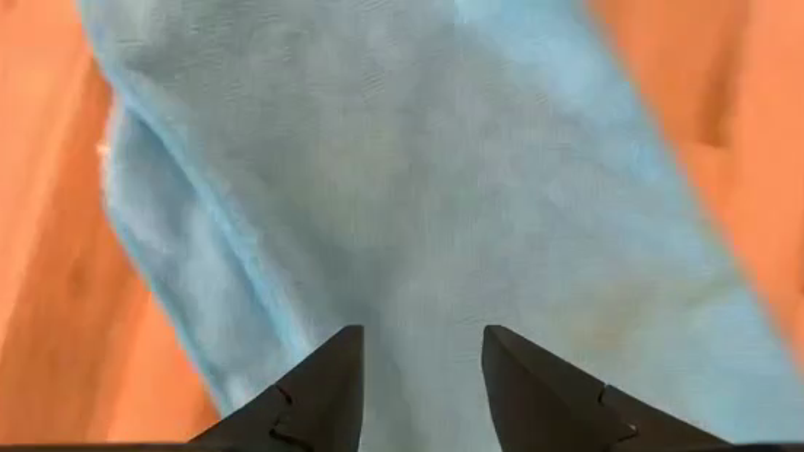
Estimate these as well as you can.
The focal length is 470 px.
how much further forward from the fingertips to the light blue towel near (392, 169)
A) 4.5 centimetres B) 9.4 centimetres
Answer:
B) 9.4 centimetres
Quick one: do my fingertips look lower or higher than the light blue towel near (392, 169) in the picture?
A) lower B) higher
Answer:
A) lower
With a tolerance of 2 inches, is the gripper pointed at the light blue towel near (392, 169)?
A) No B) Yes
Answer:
B) Yes
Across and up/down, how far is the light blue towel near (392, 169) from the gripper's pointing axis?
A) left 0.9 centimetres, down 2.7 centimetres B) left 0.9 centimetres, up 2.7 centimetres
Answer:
B) left 0.9 centimetres, up 2.7 centimetres
